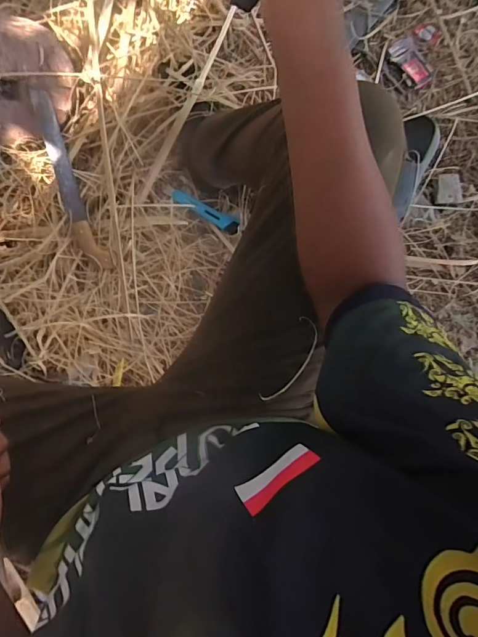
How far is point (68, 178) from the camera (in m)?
0.705
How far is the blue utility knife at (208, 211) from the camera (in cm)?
79.4
